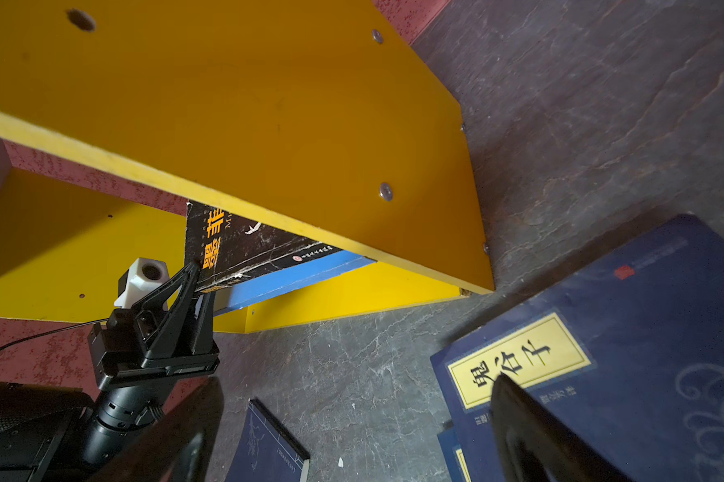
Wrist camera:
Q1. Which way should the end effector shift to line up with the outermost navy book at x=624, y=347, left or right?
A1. Right

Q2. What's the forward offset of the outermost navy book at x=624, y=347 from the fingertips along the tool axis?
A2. Approx. 4.4 centimeters

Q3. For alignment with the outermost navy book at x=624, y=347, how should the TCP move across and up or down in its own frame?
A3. Right 14.8 centimeters, then down 2.8 centimeters

